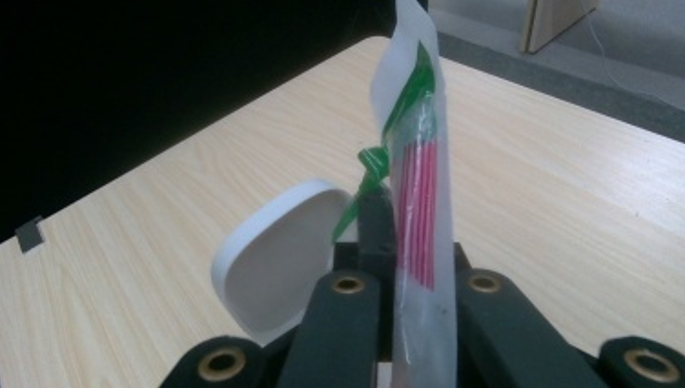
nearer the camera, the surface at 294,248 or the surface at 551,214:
the surface at 294,248
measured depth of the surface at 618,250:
31.8 centimetres
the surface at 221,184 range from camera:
44.5 centimetres
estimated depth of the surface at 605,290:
29.8 centimetres
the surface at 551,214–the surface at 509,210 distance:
3.6 centimetres
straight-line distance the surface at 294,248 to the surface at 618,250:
28.7 centimetres
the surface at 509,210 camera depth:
36.1 centimetres
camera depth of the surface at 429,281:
7.1 centimetres
